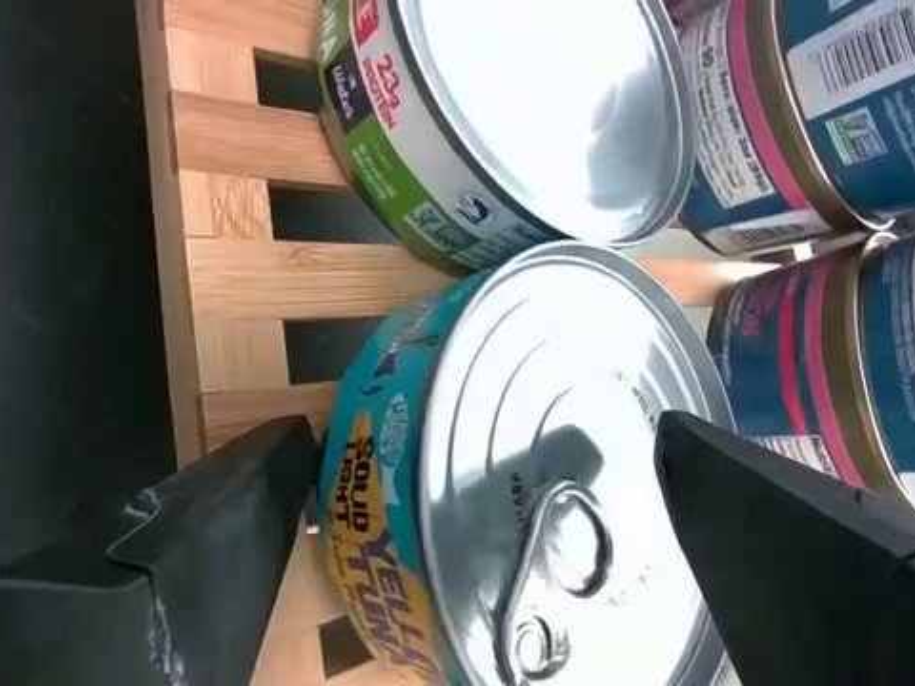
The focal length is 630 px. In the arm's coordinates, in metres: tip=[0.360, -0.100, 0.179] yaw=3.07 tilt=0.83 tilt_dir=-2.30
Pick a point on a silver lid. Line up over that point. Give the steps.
Silver lid: at (576, 355)
Spot straight below the gripper: (494, 448)
Gap right in the image ~ 0.010 m
Gap up in the image ~ 0.016 m
Image right, in the arm's axes = (cos(yaw), sin(yaw)) = (cos(3.07), sin(3.07)) = (-0.997, 0.072)
Image up, in the arm's axes = (-sin(yaw), cos(yaw)) = (-0.072, -0.997)
Move = gap right * image right + gap up * image up = 0.010 * (-0.997, 0.072) + 0.016 * (-0.072, -0.997) = (-0.011, -0.015) m
Target = tip + move = (0.360, -0.100) + (-0.011, -0.015) = (0.349, -0.115) m
Length of the move = sqrt((-0.011)**2 + (-0.015)**2) = 0.019 m
Lined up before the move (within 0.02 m)? 0.019 < 0.02, so yes
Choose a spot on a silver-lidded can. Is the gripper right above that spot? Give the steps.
Silver-lidded can: at (504, 115)
Spot straight below the gripper: (494, 448)
Gap right in the image ~ -0.007 m
Gap up in the image ~ 0.057 m
Image right, in the arm's axes = (cos(yaw), sin(yaw)) = (cos(3.07), sin(3.07)) = (-0.997, 0.072)
Image up, in the arm's axes = (-sin(yaw), cos(yaw)) = (-0.072, -0.997)
Move = gap right * image right + gap up * image up = -0.007 * (-0.997, 0.072) + 0.057 * (-0.072, -0.997) = (0.003, -0.057) m
Target = tip + move = (0.360, -0.100) + (0.003, -0.057) = (0.363, -0.157) m
Length of the move = sqrt(0.003**2 + (-0.057)**2) = 0.057 m
Lined up (within 0.02 m)? 0.057 >= 0.02, so no
